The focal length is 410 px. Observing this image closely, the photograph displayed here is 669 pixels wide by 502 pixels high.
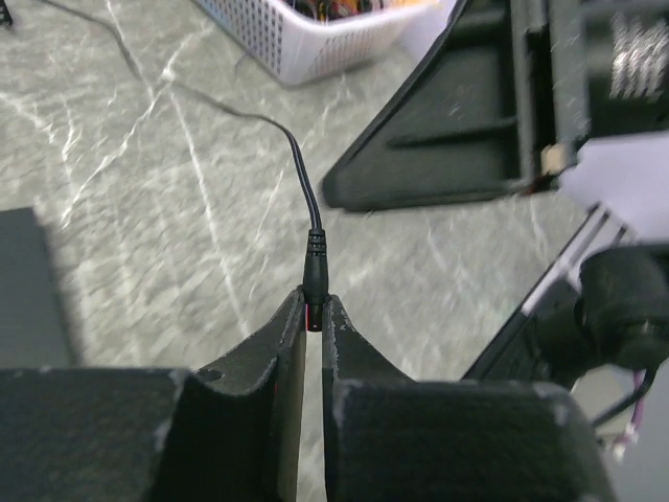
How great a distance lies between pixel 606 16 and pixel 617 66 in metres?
0.019

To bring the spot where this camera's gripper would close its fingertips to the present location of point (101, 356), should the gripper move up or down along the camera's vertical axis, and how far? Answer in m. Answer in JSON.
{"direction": "down", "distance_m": 0.053}

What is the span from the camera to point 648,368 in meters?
0.306

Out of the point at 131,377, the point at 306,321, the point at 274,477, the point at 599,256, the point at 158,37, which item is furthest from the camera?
the point at 158,37

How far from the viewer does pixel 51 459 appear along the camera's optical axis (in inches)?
1.16

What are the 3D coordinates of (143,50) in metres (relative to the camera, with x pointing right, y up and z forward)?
(-0.208, 0.223, 0.446)

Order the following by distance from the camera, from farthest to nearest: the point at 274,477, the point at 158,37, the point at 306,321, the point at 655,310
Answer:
1. the point at 158,37
2. the point at 655,310
3. the point at 306,321
4. the point at 274,477

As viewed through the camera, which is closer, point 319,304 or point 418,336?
point 319,304

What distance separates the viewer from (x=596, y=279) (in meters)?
0.321

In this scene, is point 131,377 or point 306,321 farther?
point 306,321

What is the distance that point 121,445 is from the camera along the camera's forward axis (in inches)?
1.18

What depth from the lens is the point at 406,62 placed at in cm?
61.5

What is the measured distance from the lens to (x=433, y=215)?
1.509 feet

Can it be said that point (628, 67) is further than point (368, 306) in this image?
No

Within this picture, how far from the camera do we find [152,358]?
0.289 m

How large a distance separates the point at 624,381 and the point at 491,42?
0.420 meters

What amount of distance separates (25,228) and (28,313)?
6.4 cm

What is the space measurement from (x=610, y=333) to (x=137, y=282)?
0.361m

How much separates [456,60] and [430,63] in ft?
0.034

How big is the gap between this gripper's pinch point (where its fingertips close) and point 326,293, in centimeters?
1.0

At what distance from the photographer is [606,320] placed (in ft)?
0.985

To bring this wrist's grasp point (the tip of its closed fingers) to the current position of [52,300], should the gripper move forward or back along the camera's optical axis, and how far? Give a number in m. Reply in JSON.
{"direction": "forward", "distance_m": 0.114}

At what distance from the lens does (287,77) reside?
0.474 meters

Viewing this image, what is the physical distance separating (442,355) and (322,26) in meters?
0.329

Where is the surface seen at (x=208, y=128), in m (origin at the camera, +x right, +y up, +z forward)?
(-0.127, 0.128, 0.417)

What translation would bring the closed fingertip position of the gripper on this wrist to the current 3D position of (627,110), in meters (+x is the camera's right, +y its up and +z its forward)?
(0.121, 0.074, 0.009)

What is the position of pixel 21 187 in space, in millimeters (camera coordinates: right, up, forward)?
(-248, 52, 322)
